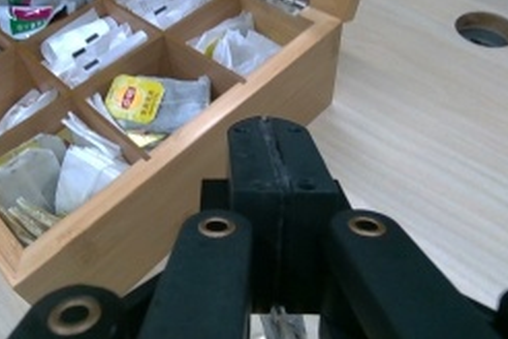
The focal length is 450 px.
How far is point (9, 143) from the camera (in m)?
0.239
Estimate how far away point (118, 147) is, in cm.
23.9
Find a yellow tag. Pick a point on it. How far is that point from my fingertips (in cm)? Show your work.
Where the fingertips would meet: pixel (259, 158), depth ≈ 11.2 cm
Yellow tag: pixel (135, 96), depth ≈ 26.6 cm
Forward = object depth − fingertip depth = 26.6 − 11.2 = 15.4 cm
Right of the fingertips ≈ -6.1 cm
Down from the fingertips ≈ -2.5 cm
Total distance = √(forward² + right² + down²) = √(15.4² + (-6.1)² + (-2.5)²) = 16.8 cm
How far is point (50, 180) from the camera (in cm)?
25.3
